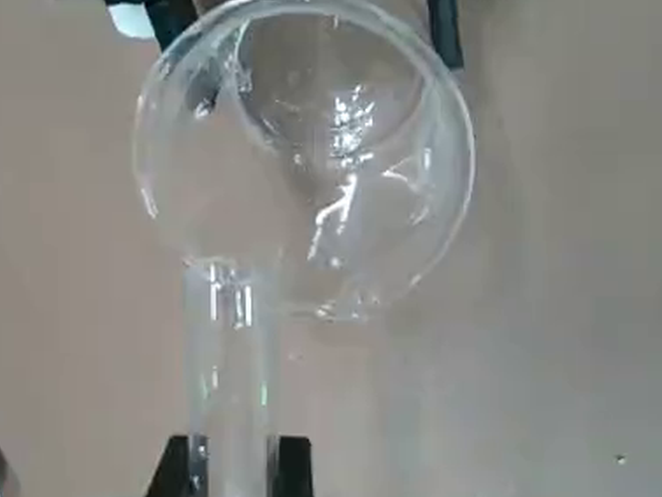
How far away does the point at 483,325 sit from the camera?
284 millimetres

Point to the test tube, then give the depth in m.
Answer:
[229,401], 0.143 m

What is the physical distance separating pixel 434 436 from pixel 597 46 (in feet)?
0.579

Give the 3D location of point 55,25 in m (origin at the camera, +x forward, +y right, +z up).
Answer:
(0.239, -0.100, 0.081)

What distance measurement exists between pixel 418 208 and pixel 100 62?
13.9 cm

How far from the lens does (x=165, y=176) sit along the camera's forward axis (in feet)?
0.579

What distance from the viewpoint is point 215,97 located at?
7.55 inches

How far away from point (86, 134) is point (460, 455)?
21.5 centimetres

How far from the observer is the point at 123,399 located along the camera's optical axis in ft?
1.038

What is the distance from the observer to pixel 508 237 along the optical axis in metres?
0.265

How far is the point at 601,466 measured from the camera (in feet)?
1.026

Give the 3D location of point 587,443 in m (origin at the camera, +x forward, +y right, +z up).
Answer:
(0.307, 0.112, -0.086)

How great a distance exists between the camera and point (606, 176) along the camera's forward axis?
0.824 ft

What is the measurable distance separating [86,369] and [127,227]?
0.263 ft

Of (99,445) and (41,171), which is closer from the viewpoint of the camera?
(41,171)

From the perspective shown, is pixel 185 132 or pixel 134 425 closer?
pixel 185 132

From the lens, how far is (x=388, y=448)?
31.7cm

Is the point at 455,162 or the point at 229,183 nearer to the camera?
the point at 455,162
